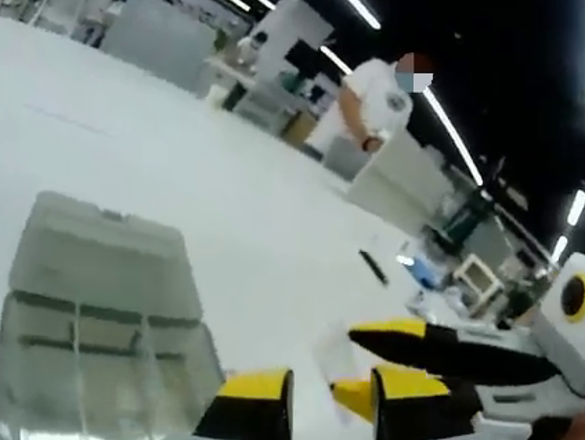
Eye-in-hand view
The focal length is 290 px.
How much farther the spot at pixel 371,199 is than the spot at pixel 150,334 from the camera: 40 in.
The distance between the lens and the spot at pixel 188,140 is 24 in.
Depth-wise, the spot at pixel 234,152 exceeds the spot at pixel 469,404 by 26 in.
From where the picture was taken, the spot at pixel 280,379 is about 4 in away.
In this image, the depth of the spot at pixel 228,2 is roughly 158 in.
